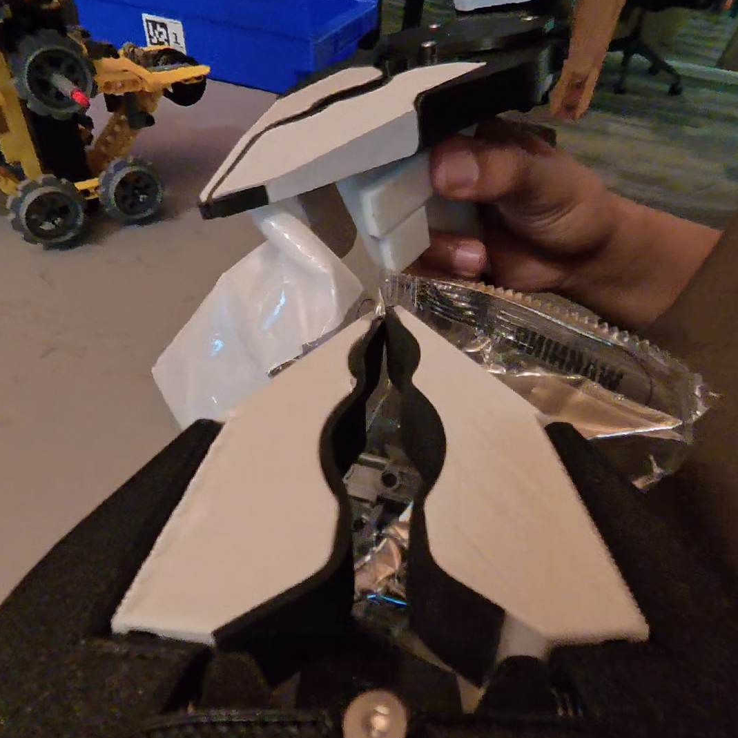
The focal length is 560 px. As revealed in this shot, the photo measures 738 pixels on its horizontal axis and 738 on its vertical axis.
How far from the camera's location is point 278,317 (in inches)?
6.32

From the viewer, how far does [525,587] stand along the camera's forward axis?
2.68 inches

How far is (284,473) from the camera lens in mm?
85

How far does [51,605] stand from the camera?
67 mm

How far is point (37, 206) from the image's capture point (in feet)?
0.997

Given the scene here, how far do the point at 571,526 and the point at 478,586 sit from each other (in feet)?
0.057

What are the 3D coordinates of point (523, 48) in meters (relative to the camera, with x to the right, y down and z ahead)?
(0.054, -0.110, 0.191)

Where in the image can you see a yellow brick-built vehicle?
[9,112]

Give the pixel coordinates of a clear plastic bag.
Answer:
[547,355]

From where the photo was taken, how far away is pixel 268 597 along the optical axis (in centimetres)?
6.7

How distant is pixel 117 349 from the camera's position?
0.888 feet

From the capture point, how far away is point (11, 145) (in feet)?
1.038

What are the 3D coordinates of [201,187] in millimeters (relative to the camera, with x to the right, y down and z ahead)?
(-116, -126, 394)
